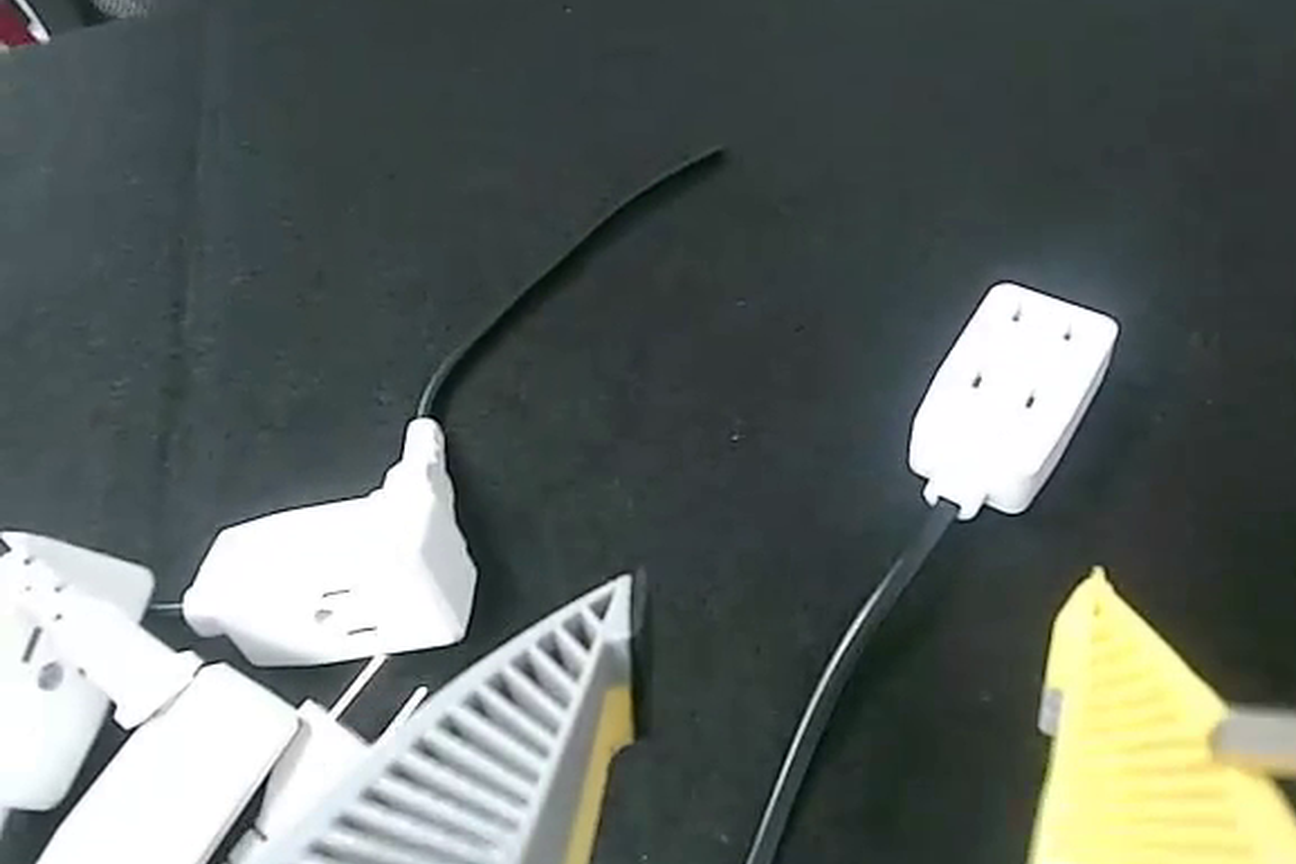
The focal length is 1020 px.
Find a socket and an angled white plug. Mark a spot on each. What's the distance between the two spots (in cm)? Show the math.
Socket: pixel (1014, 396), depth ≈ 23.3 cm
Angled white plug: pixel (340, 573), depth ≈ 21.3 cm
Difference across the image ≈ 15.1 cm
Depth difference = 23.3 − 21.3 = 2.0 cm
Straight-line distance = √(difference across the image² + depth difference²) = √(15.1² + 2.0²) = 15.2 cm
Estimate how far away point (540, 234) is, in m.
0.316
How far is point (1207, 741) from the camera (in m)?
0.092
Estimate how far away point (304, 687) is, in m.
0.227
